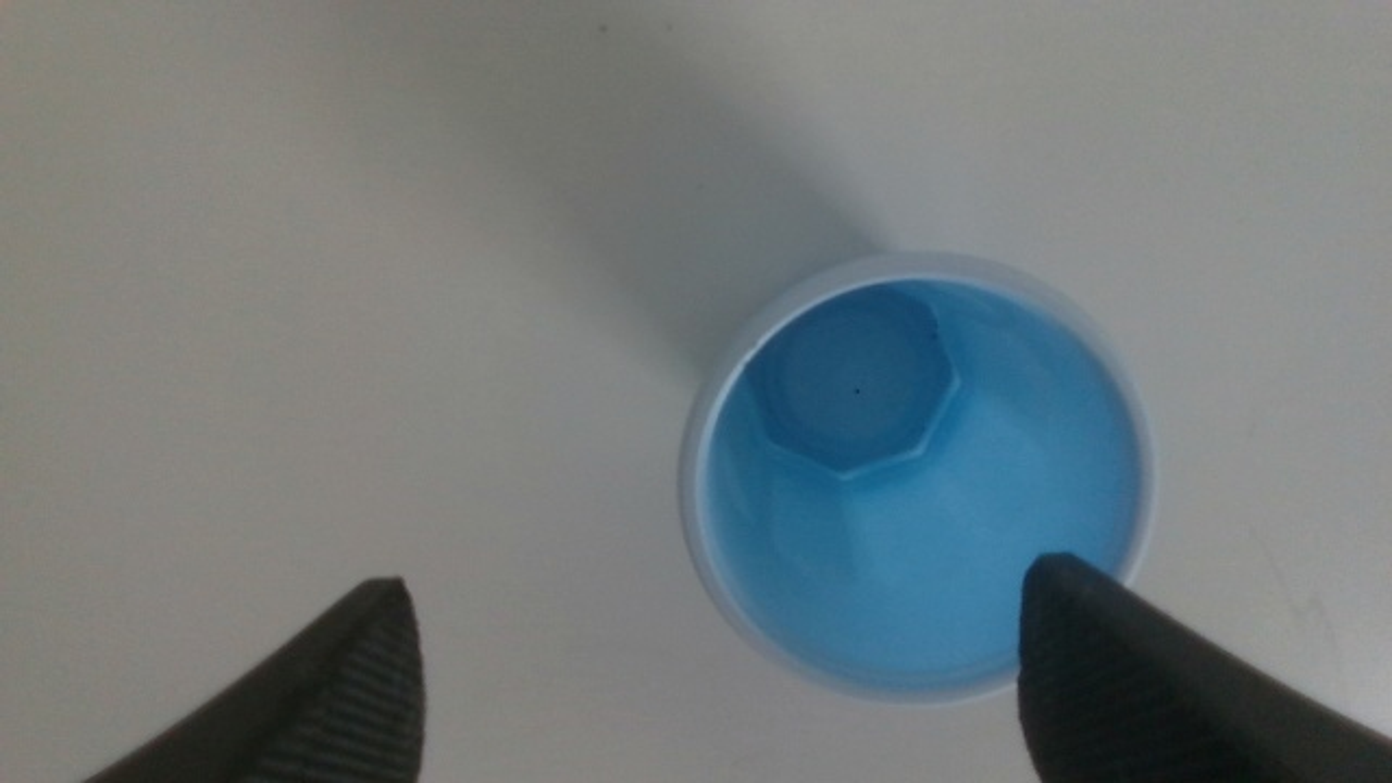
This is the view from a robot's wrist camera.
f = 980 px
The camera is 22 centimeters above the table.
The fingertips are 11 centimeters off the table.
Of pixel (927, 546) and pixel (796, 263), pixel (927, 546) is higher.
